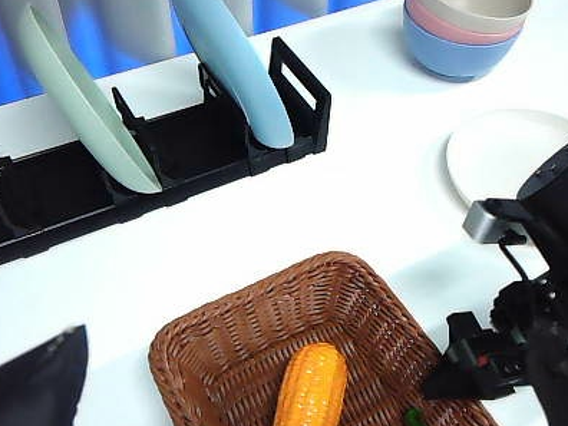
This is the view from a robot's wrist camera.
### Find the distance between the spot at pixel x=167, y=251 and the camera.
64.9 cm

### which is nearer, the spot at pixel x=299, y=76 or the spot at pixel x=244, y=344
the spot at pixel x=244, y=344

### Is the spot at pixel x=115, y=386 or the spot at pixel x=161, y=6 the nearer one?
the spot at pixel x=115, y=386

